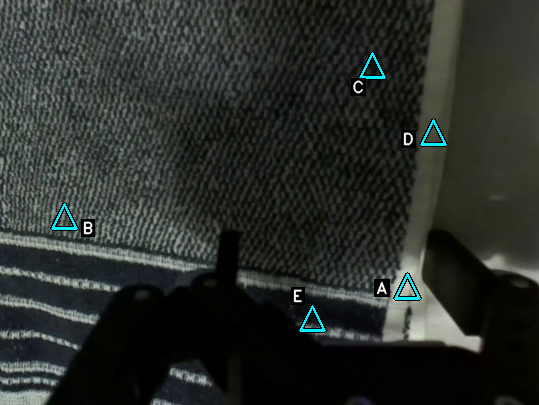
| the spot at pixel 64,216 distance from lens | 19.7 cm |
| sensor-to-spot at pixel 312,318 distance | 17.8 cm |
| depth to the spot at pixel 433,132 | 14.7 cm |
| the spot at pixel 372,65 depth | 14.5 cm |
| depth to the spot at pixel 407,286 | 16.6 cm |
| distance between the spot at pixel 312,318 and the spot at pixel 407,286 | 4.2 cm |
